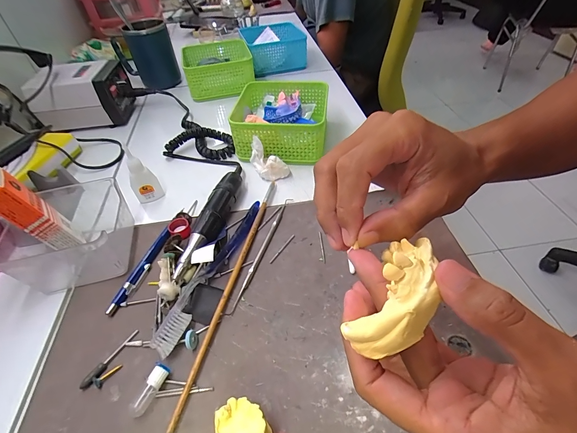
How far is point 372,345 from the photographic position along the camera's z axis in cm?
12.9

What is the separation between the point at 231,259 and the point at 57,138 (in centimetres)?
36.6

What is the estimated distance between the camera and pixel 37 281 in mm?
284

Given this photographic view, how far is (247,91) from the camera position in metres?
0.47

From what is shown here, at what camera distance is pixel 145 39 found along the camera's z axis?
1.882 feet

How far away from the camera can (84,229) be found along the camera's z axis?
35.6 centimetres

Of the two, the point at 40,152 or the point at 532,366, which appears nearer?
the point at 532,366

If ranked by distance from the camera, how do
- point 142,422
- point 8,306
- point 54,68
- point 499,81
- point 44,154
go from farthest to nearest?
point 499,81 > point 54,68 > point 44,154 > point 8,306 > point 142,422

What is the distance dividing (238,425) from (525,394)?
0.549 feet

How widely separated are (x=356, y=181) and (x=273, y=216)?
0.20m

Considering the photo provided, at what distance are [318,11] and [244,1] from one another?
0.29 metres

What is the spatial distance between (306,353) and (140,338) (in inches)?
5.71

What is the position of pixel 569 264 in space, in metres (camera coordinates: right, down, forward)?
(1.051, 0.178, 1.119)

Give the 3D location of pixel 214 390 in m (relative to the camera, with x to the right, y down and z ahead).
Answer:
(-0.058, 0.135, 0.232)

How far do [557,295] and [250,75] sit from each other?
1369 millimetres

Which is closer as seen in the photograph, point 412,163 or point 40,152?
point 412,163

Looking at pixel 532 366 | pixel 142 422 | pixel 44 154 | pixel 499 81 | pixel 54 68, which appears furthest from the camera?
pixel 499 81

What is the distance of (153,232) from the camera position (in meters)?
0.35

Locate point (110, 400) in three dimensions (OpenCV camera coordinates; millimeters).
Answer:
(-137, 142, 230)

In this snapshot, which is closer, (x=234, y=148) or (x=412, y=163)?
(x=412, y=163)

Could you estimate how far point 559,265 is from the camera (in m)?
1.13

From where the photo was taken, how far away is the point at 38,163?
431 mm

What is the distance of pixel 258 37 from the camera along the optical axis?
66.5 centimetres
